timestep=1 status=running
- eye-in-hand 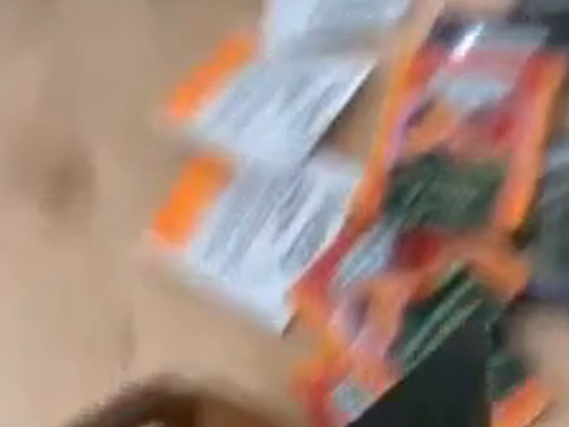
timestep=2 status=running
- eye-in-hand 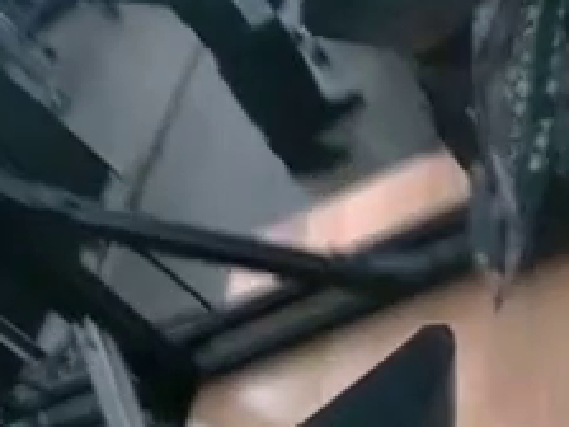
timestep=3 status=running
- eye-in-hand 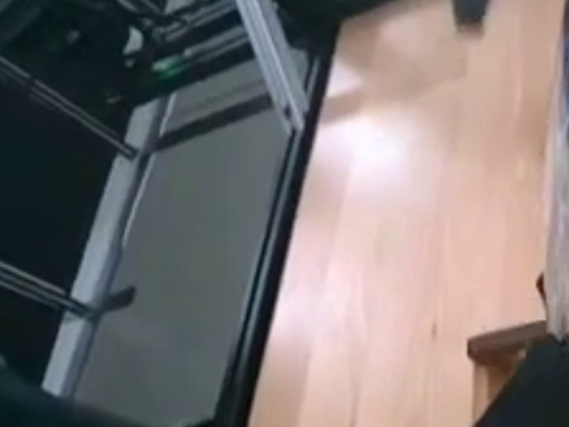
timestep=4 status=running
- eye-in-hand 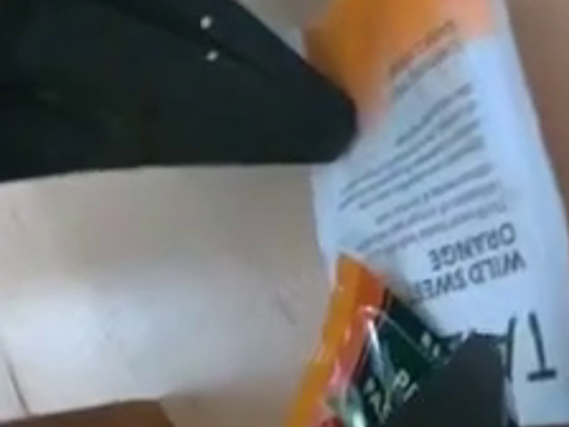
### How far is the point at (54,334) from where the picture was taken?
~24.1 cm

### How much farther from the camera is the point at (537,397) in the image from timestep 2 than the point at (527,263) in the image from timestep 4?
36.8 cm

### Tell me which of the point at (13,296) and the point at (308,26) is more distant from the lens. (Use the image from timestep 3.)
the point at (13,296)

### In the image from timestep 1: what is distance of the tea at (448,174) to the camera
~30.2 cm

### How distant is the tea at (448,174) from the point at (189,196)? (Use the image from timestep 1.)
~11.2 cm

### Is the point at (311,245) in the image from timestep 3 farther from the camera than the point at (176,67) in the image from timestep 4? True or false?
true

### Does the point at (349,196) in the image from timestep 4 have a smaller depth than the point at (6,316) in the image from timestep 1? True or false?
true

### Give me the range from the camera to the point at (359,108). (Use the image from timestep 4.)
~15.7 cm

